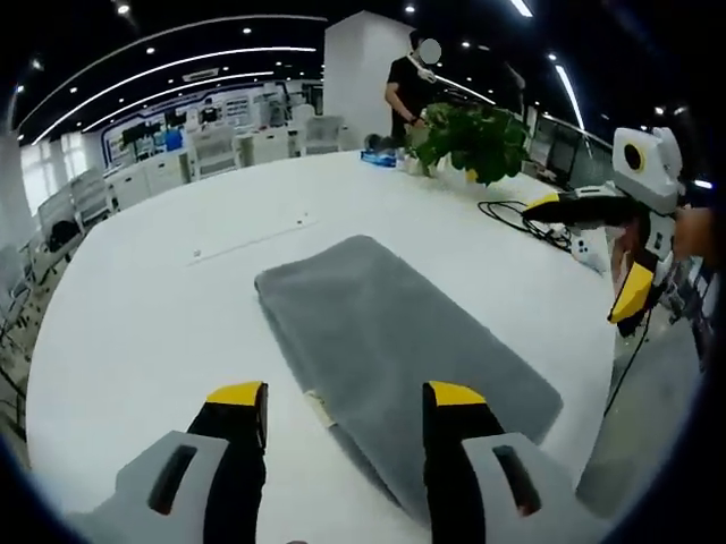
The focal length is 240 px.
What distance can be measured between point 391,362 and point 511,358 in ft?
0.405

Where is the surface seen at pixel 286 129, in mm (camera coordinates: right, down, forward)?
(-744, -1606, 2208)

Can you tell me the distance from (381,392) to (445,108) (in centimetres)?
76.7

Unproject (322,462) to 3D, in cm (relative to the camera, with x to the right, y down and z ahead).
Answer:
(-2.5, 14.7, 14.6)

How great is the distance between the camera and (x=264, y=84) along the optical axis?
4.110m

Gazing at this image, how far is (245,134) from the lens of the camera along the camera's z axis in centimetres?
208.5

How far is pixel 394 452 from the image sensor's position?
145mm

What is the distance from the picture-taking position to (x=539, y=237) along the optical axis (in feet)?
1.557

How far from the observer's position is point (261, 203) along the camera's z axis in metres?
0.518

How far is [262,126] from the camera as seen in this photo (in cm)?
229.5

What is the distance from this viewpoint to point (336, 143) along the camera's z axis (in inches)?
99.10

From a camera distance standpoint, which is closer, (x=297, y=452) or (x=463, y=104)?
(x=297, y=452)

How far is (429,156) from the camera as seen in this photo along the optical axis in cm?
61.0

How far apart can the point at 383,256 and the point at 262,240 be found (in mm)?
211

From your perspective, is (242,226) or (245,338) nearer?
(245,338)

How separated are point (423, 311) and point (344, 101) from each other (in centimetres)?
357.8

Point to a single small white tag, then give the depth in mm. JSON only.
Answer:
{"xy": [320, 405], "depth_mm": 187}

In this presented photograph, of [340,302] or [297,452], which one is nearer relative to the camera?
[297,452]
